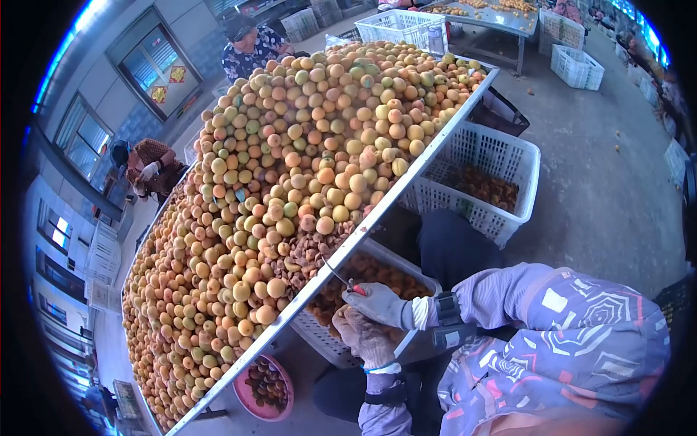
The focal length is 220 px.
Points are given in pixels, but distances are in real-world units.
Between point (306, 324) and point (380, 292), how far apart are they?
0.432 meters

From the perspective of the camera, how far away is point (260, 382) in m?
0.705

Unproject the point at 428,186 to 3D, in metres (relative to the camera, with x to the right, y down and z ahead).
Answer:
(0.231, -0.085, 0.744)

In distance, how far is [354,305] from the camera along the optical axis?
358 mm

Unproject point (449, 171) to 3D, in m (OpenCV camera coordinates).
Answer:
(0.430, -0.191, 1.023)

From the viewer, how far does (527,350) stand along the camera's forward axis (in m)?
0.173

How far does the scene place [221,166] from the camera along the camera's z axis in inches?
21.35

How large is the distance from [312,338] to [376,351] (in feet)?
1.132

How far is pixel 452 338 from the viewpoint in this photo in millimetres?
274

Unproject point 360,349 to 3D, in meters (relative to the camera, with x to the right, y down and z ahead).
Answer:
(-0.001, 0.239, 0.331)

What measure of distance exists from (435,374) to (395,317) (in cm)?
16.2

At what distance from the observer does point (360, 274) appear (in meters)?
0.765

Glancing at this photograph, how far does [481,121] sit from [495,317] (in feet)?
2.700

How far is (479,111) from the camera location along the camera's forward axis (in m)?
0.810

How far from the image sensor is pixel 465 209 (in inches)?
27.85

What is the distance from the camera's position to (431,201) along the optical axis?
31.65 inches

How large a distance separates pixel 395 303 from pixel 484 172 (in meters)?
0.826
